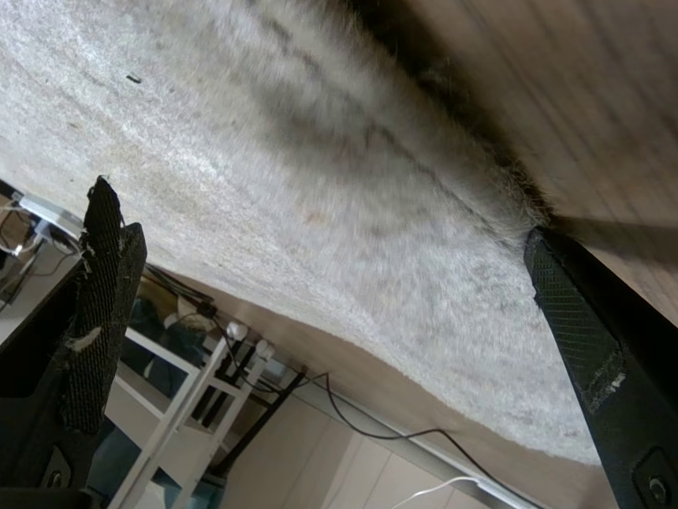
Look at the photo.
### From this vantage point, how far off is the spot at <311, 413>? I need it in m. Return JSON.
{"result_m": 2.59}

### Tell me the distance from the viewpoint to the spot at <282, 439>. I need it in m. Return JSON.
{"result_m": 2.51}

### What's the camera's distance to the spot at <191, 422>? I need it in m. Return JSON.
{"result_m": 1.38}

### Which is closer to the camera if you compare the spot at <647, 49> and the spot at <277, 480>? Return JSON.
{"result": "spot at <647, 49>"}

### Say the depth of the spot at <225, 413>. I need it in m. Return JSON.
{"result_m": 1.42}

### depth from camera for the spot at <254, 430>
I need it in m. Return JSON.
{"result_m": 2.11}

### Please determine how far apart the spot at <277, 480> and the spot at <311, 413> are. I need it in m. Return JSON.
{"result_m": 0.37}

